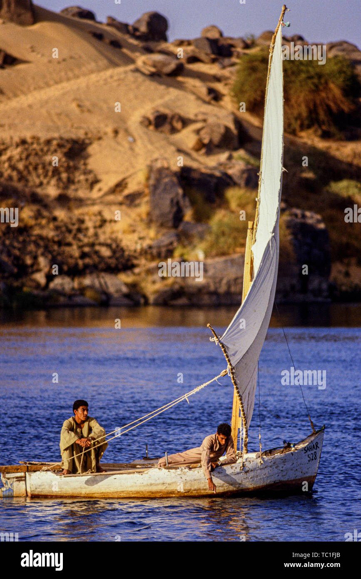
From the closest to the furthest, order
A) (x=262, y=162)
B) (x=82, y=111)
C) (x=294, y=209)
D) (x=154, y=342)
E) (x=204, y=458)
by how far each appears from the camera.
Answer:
(x=204, y=458)
(x=262, y=162)
(x=154, y=342)
(x=294, y=209)
(x=82, y=111)

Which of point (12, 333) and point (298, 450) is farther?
point (12, 333)

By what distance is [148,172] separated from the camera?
60.9 m

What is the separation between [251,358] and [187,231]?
44156 millimetres

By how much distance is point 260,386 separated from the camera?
25797mm

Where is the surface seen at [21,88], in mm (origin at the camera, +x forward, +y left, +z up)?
(74188, 15163, 19163)

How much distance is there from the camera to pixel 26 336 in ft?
117

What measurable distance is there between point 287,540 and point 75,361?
19406mm

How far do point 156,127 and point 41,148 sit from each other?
12.3 metres

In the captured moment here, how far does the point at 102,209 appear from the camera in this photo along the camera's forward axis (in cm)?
6178

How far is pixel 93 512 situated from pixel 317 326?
2956 cm

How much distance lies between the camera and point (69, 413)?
68.3 ft

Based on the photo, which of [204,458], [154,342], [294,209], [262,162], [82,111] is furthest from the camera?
[82,111]

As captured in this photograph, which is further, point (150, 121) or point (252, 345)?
point (150, 121)

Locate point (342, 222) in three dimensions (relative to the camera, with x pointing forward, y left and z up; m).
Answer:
(68.94, -14.42, 5.97)

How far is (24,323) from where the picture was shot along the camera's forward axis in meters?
40.8

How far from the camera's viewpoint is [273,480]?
13.2 metres

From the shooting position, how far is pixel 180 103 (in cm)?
7675

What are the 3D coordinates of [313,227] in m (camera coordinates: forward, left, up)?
(57.94, -9.95, 4.62)

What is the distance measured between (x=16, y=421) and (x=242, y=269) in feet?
107

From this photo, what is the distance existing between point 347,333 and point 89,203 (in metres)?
30.7

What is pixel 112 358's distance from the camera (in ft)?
100

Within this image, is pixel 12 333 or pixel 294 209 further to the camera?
pixel 294 209
